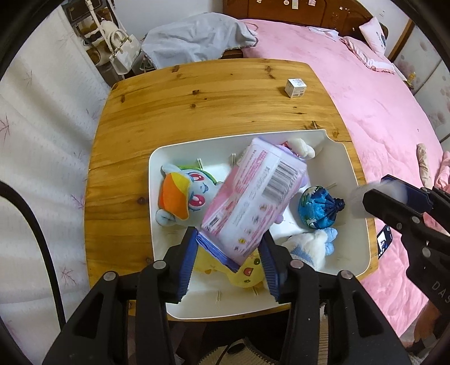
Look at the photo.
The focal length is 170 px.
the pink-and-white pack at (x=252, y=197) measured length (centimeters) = 7
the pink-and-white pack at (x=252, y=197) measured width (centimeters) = 4
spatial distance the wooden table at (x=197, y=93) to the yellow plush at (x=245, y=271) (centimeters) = 39
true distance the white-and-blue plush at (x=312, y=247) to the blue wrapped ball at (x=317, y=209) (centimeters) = 7
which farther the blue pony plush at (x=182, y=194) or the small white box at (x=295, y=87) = small white box
